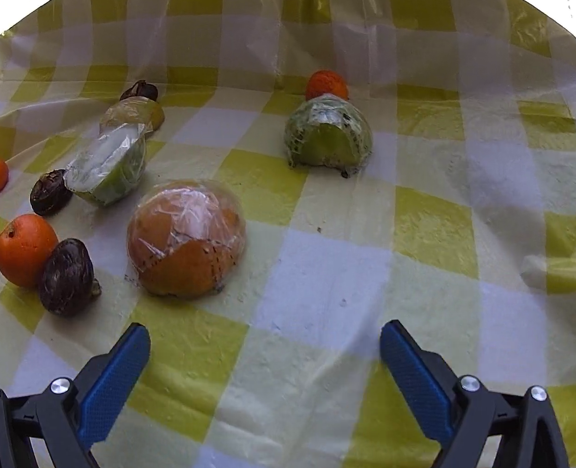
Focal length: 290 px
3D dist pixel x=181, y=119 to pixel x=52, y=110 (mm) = 172
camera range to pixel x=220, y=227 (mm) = 122
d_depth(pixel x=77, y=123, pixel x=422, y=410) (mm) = 164
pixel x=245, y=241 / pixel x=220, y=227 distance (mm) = 26
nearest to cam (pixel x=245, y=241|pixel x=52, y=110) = pixel x=245, y=241
